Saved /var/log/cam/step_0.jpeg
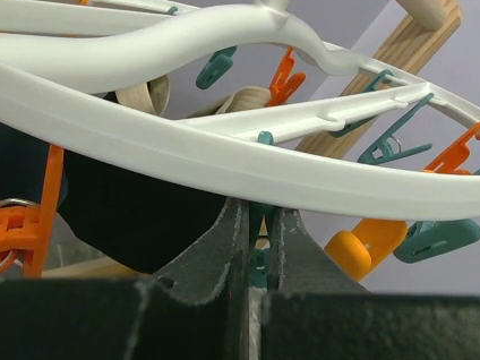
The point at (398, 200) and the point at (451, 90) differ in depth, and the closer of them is the point at (398, 200).
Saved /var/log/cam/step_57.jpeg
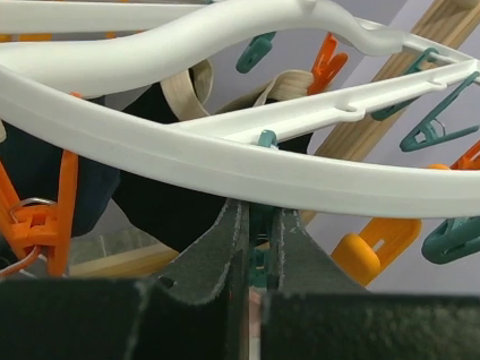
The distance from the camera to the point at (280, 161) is 13 centimeters.
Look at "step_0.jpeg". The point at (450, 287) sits 74 centimeters from the camera.
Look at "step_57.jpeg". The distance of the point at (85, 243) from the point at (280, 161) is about 61 centimeters.
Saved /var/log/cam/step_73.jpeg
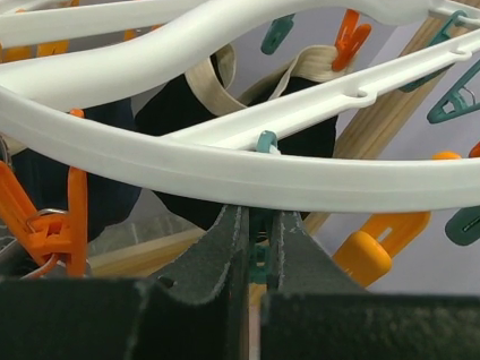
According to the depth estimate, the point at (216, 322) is 5 centimeters from the camera.
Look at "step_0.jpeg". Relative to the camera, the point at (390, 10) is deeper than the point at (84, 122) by 64 centimeters.
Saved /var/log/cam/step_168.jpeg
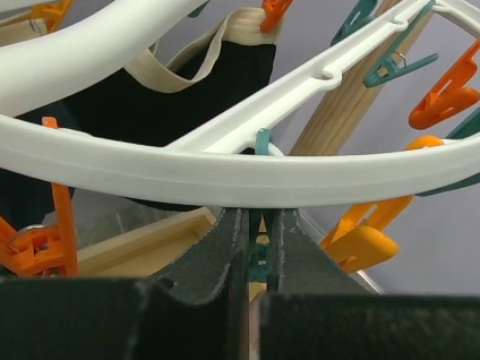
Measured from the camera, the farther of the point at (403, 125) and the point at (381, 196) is the point at (403, 125).
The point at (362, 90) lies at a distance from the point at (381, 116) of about 37 centimeters.
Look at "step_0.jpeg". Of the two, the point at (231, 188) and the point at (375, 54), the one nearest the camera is the point at (231, 188).
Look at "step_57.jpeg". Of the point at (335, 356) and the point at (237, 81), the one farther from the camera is the point at (237, 81).
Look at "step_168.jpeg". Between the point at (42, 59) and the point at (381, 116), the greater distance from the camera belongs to the point at (381, 116).
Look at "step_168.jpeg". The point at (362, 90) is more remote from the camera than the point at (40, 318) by 42 centimeters.
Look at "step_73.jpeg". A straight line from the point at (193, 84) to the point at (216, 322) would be 37 centimeters long.
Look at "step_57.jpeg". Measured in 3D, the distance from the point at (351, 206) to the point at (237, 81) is 52 centimeters.
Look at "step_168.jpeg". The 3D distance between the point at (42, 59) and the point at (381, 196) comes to 12 centimeters.
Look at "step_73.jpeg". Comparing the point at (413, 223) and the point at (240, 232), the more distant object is the point at (413, 223).
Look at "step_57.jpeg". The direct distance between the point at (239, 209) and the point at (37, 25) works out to 15 centimeters.
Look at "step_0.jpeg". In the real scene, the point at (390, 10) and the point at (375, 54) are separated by 38 centimeters, point to point.
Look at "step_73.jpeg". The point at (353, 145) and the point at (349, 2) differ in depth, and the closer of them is the point at (349, 2).
